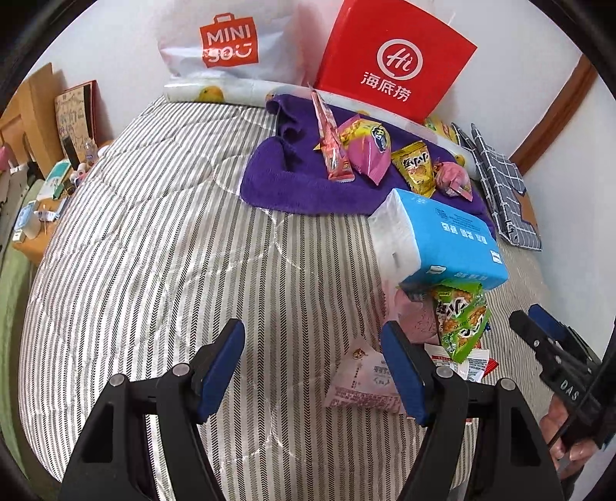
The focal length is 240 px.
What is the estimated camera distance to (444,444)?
41mm

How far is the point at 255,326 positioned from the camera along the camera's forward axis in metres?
0.161

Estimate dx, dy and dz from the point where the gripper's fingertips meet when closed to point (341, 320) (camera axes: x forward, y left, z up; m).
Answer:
(0.053, -0.023, -0.011)

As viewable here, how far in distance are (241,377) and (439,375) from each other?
0.124 m

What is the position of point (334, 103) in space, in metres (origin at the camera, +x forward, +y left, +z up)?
(0.315, -0.034, 0.254)

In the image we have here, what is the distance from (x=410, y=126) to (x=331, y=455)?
47.9cm

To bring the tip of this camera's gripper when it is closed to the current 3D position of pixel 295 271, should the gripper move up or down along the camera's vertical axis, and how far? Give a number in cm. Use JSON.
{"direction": "up", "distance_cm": 2.8}

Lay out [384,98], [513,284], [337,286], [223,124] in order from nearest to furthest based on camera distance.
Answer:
[337,286]
[223,124]
[513,284]
[384,98]

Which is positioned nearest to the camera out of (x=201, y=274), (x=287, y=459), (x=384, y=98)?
(x=287, y=459)

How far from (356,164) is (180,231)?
0.204 metres

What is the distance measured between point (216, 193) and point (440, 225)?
0.700ft

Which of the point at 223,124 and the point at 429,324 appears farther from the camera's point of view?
the point at 223,124

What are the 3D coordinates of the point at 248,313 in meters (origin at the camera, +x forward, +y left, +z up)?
(0.165, 0.047, -0.037)

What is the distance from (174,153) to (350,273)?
242 mm

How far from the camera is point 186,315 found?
149mm

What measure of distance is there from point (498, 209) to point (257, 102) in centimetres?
50.1

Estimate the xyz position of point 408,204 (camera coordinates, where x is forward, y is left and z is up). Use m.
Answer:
(0.195, -0.085, 0.052)

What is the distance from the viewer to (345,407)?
0.149 meters

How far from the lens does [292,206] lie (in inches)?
8.55

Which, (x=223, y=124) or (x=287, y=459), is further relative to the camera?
(x=223, y=124)

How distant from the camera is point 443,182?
306 mm

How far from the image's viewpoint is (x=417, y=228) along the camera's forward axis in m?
0.180

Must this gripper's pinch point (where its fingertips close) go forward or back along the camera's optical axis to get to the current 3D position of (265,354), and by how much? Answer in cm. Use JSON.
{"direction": "forward", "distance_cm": 2.3}

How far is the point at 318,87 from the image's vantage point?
34.7cm

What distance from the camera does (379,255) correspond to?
0.732 feet

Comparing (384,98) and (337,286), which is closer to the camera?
(337,286)

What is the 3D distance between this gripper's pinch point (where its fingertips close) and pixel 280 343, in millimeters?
44
